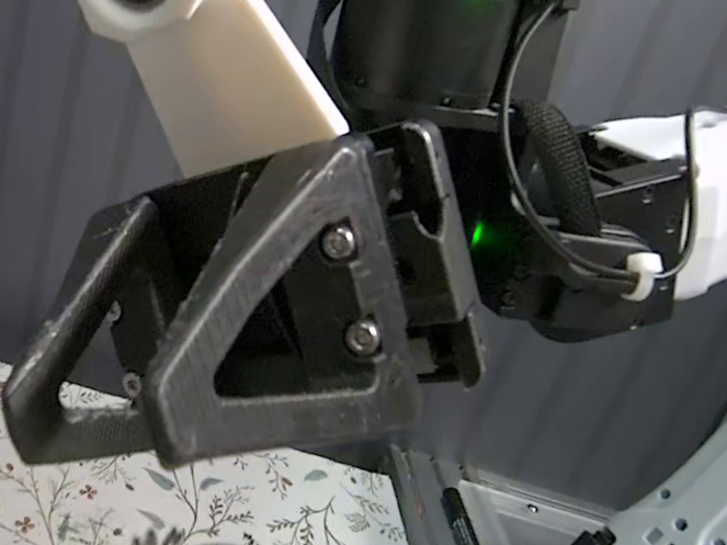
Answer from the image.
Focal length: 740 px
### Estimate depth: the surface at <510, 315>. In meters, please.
0.285 meters from the camera.

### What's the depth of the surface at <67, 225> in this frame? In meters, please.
Depth: 0.655 meters.

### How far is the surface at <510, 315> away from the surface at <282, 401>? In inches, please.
roughly 5.7 inches

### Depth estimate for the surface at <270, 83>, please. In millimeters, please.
Roughly 191 millimeters from the viewpoint.

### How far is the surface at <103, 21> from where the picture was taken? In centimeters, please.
Looks like 18.1 centimeters.

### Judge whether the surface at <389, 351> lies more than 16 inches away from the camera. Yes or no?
no

